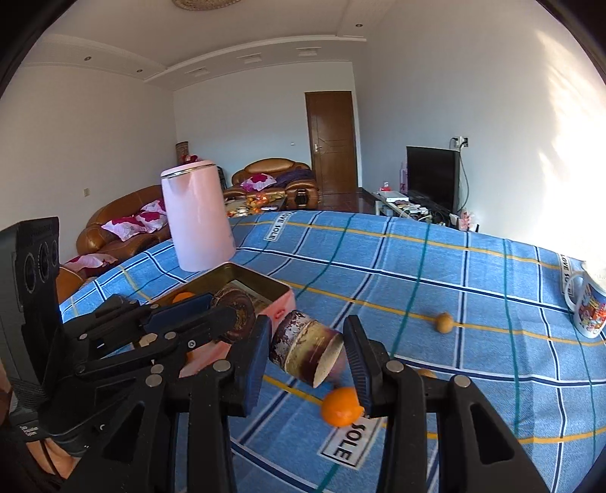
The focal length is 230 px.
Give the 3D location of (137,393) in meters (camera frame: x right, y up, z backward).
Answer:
(-0.057, -0.044, -0.053)

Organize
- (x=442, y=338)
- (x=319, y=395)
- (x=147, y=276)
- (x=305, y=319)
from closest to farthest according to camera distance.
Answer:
1. (x=305, y=319)
2. (x=319, y=395)
3. (x=442, y=338)
4. (x=147, y=276)

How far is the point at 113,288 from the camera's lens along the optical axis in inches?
14.66

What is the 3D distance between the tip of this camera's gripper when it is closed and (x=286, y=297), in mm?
143

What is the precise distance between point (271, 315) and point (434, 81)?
215.2 cm

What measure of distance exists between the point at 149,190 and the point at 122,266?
3007mm

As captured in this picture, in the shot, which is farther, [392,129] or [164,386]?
[392,129]

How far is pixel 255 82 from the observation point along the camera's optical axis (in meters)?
3.268

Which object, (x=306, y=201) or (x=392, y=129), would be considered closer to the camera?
(x=392, y=129)

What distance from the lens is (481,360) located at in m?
0.186

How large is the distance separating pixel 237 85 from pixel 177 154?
1.719 meters

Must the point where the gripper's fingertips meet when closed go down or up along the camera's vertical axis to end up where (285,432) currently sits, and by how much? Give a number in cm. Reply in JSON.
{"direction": "down", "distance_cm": 11.0}

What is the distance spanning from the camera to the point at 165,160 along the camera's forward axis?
3304mm

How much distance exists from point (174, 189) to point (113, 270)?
0.257m

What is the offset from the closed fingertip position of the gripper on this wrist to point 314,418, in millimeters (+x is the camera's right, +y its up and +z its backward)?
(7, -101, -41)

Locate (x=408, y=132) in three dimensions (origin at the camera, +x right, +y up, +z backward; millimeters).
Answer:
(1085, 1357, -2015)

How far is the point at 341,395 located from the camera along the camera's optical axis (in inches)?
6.47

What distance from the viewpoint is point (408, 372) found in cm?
7.1

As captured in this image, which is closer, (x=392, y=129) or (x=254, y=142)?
(x=392, y=129)

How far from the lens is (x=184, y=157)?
3.559m

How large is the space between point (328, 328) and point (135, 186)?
374.0 centimetres

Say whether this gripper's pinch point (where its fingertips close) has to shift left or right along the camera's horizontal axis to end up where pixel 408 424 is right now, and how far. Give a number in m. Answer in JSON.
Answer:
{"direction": "right", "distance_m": 0.028}

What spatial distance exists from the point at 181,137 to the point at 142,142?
3.447 ft

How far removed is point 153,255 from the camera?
0.474 meters

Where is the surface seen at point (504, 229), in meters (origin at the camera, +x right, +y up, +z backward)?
(1.163, 0.185, -0.981)

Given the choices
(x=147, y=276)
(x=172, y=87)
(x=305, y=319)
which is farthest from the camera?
(x=172, y=87)

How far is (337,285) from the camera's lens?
35.5 cm
